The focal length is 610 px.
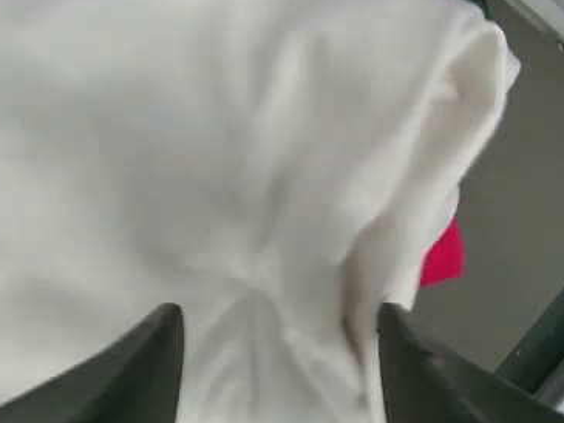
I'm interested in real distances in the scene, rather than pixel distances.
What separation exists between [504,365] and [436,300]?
0.179 feet

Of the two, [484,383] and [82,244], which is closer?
[484,383]

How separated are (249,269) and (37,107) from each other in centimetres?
7.6

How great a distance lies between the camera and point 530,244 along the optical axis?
286 mm

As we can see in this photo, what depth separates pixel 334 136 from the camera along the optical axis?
0.539ft

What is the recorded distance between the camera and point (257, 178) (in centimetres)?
17.1

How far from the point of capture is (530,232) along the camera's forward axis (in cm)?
28.5

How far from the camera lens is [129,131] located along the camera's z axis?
0.176 metres

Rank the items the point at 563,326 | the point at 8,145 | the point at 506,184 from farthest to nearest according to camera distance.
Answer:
the point at 563,326 → the point at 506,184 → the point at 8,145

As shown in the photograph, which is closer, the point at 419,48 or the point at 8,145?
the point at 419,48

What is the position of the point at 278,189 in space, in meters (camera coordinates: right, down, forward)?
(-0.001, -0.006, 0.169)

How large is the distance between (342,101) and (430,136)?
25 mm

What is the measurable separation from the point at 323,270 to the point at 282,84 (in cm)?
5.2

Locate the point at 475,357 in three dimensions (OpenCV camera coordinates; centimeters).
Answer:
(9.6, 7.2, 29.5)

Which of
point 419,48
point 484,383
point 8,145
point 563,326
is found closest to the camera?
point 484,383

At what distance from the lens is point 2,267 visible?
183mm

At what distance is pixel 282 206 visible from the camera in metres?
0.169

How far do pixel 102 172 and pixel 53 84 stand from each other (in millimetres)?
28

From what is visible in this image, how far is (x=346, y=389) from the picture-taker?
162 mm

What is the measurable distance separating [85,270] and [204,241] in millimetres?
37

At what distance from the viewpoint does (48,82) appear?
0.172 m

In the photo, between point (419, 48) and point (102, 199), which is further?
point (102, 199)

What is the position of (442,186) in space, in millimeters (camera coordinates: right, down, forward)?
(42, -7, 159)
